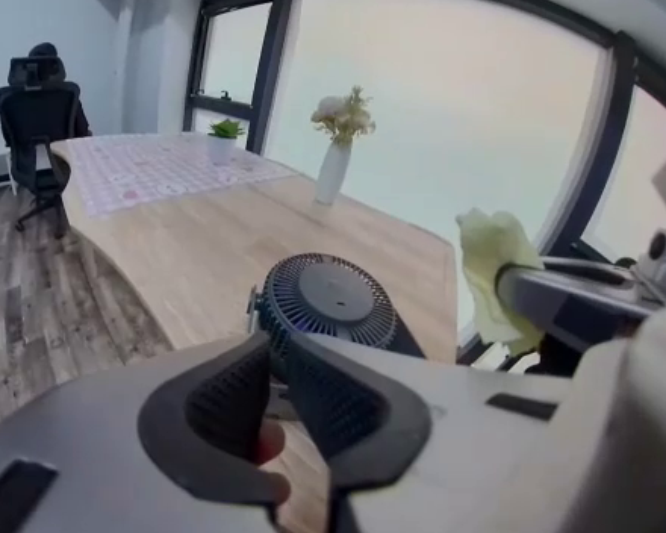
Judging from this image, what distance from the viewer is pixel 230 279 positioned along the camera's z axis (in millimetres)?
317

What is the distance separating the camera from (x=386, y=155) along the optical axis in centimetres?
103.9

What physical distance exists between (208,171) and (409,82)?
962 millimetres

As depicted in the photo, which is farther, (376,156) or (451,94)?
(376,156)

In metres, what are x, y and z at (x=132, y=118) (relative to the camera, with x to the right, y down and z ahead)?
(-2.053, -1.499, 1.469)

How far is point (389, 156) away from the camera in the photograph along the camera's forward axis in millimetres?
1034

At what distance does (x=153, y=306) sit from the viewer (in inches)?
9.14

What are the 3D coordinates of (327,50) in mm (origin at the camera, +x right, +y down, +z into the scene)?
(35, -1138, 907)

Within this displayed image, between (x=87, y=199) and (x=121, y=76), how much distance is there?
2.386 meters

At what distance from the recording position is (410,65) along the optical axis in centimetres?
80.1

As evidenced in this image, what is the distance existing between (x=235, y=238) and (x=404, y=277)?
34.8 cm

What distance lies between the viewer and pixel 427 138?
3.039 feet

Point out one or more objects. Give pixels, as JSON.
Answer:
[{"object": "yellow cloth", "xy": [492, 271]}, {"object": "fan", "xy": [329, 303]}]

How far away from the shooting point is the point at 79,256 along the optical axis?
89.1 cm

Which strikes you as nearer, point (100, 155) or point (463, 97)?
point (100, 155)

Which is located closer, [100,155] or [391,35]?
[100,155]

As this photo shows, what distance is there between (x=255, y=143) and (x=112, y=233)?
4.048ft

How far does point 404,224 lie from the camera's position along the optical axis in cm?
74.1
